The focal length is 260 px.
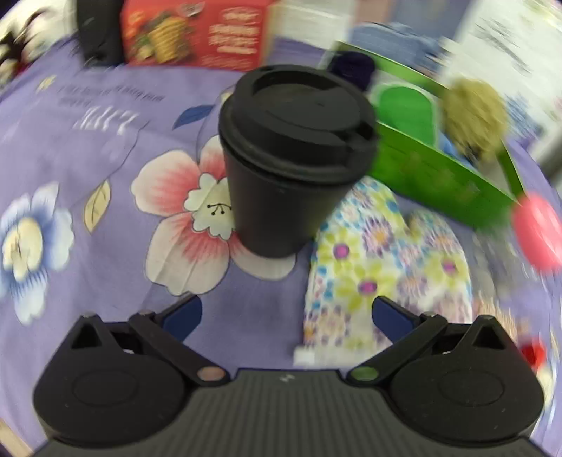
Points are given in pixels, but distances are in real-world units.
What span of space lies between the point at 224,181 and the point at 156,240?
0.079 meters

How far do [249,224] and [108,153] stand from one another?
0.186m

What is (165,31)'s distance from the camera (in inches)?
10.14

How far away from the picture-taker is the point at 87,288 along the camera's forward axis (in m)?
0.152

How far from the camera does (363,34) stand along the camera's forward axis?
33.0 centimetres

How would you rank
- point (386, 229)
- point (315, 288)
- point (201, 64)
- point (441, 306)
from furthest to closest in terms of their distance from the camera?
point (201, 64), point (386, 229), point (315, 288), point (441, 306)

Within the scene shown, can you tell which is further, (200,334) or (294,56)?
(294,56)

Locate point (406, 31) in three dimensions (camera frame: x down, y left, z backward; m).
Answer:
(-0.323, -0.187, -0.295)

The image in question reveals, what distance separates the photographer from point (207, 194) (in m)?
0.213

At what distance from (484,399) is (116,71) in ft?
1.659

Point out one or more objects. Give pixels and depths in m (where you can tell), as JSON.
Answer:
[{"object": "olive mesh bath puff", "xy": [474, 116]}, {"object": "green box", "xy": [436, 175], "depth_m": 0.215}, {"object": "floral cloth", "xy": [383, 274], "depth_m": 0.182}, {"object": "black lidded travel cup", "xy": [292, 158], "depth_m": 0.106}, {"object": "purple floral bedspread", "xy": [105, 147], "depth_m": 0.216}]

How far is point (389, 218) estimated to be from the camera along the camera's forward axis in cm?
21.6

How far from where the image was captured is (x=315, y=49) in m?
0.374

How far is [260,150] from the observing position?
108 mm

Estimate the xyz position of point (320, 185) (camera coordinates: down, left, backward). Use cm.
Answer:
(-2.1, -1.3, -11.3)

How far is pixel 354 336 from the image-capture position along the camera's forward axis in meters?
0.159

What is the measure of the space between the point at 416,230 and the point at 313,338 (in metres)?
0.131

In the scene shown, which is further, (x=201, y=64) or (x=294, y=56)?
(x=294, y=56)
